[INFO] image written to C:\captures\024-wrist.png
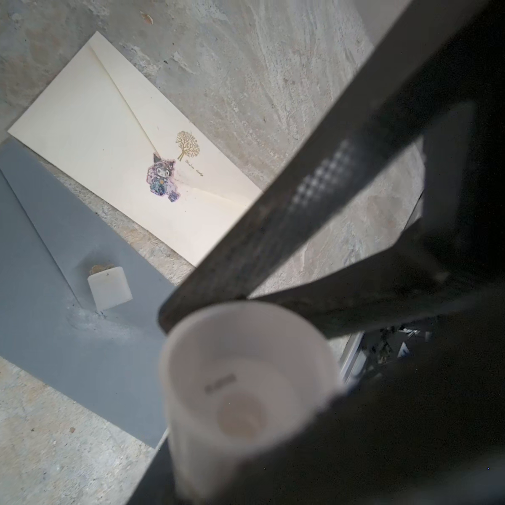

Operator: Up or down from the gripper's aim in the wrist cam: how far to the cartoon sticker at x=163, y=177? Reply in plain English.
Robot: About 1.7 inches up.
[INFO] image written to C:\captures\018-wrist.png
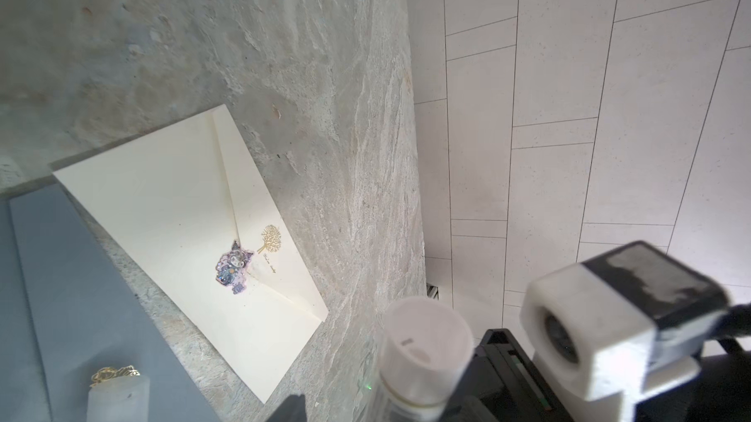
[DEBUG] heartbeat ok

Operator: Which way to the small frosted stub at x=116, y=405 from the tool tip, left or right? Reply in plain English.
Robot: That's left.
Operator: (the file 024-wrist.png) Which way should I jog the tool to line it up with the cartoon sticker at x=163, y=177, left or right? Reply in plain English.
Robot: I'd say left.
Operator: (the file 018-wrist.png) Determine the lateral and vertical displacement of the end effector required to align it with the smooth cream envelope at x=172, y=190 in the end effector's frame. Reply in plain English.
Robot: I'd say 5.5 inches to the left and 1.5 inches up.
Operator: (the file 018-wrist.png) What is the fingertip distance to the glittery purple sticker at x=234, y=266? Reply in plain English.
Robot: Distance is 7.3 inches.
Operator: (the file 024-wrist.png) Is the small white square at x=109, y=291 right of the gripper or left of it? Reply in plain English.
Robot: Pretty sure it's left.
